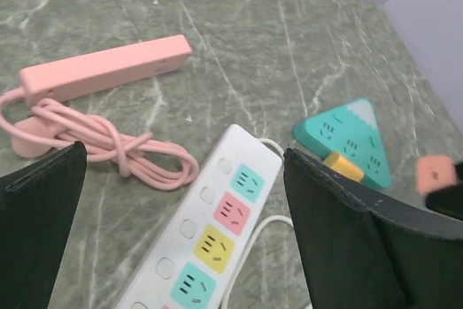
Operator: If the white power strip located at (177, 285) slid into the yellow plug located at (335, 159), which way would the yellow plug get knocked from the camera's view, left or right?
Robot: Right
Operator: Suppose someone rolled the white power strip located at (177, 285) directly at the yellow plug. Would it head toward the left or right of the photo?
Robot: Right
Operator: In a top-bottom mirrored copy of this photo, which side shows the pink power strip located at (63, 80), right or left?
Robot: Left
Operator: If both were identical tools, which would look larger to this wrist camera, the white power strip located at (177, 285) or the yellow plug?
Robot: The white power strip
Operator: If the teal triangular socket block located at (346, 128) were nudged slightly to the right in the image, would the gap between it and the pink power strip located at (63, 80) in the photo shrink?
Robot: No
